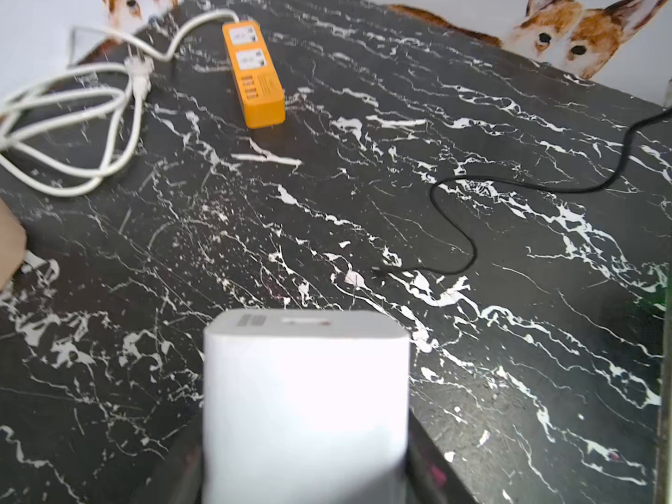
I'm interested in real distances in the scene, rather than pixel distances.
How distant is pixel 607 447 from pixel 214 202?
381mm

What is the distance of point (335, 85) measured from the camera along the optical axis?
0.410 m

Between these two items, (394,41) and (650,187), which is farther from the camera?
(394,41)

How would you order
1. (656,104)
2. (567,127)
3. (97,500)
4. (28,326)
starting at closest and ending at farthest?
(97,500)
(28,326)
(567,127)
(656,104)

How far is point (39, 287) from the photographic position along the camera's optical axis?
0.832 ft

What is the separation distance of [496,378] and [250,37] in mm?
448

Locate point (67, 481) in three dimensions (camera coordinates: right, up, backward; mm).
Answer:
(-187, -149, -202)

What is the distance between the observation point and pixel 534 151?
0.387 metres

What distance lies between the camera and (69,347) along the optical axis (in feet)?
0.778

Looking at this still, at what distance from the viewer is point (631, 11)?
424mm

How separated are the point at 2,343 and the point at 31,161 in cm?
19.1

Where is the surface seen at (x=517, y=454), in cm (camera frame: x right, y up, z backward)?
(13.1, -13.9, -24.8)

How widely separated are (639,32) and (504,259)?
374mm

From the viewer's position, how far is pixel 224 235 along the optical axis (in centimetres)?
29.6

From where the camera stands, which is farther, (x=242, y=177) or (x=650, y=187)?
(x=650, y=187)

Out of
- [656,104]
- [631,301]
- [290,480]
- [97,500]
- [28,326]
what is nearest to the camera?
[290,480]

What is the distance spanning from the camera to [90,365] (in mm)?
234

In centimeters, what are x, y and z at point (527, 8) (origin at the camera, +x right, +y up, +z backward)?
(27.1, 32.7, -46.5)

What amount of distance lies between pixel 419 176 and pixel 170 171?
0.275 m

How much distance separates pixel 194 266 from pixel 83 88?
294 mm

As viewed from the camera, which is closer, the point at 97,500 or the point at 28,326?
the point at 97,500

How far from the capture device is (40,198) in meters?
0.291

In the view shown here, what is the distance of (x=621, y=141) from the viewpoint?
40.8cm
